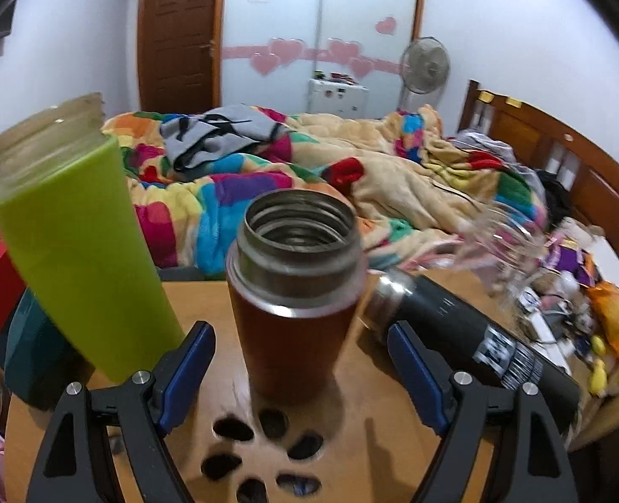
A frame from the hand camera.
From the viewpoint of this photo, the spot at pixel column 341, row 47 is 1528 millimeters away.
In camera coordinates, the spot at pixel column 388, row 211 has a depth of 520 millimeters.
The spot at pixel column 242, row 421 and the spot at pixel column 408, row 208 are 496 millimeters apart.
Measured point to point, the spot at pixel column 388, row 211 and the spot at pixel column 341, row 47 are 1790 millimeters apart.
